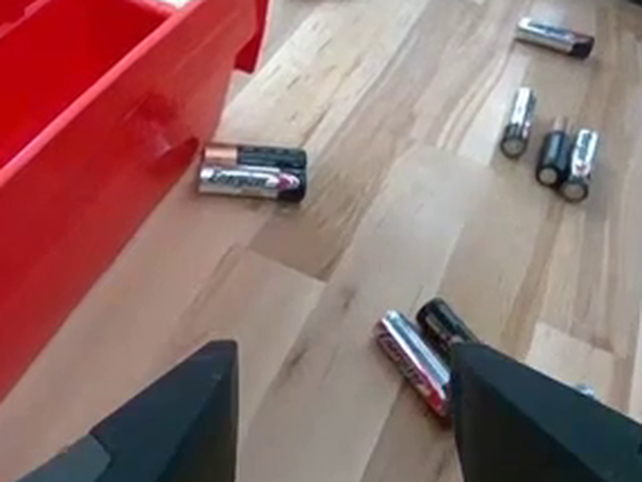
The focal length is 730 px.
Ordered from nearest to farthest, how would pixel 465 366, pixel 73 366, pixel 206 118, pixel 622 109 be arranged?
pixel 465 366 → pixel 73 366 → pixel 206 118 → pixel 622 109

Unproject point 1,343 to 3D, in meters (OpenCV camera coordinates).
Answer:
(-0.102, 0.033, 0.226)

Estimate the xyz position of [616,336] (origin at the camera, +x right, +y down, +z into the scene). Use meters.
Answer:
(0.129, 0.042, 0.325)

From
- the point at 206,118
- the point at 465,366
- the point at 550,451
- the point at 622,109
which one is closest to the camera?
the point at 550,451

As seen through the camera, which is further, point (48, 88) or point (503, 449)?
point (48, 88)

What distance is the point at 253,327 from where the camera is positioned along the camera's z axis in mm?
291

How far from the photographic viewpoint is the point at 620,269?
0.356m

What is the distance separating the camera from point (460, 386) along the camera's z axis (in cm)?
10.3

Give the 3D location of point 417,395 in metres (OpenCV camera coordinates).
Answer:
(0.037, 0.060, 0.284)

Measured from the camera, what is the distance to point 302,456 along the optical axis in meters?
0.258

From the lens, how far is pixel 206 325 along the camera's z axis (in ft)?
0.941

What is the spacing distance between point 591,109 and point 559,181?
0.273 ft

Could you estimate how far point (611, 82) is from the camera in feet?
1.550

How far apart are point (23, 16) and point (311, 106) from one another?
15.1 centimetres

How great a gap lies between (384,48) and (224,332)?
0.234 meters

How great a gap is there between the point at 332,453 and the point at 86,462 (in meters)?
0.204

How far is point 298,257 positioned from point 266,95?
0.376 feet

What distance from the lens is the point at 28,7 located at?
1.033 ft

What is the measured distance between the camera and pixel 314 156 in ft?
1.205

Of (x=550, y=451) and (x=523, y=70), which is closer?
(x=550, y=451)

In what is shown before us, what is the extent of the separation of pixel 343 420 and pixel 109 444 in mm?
208

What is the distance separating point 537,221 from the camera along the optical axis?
0.367 m

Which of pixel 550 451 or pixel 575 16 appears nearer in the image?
pixel 550 451
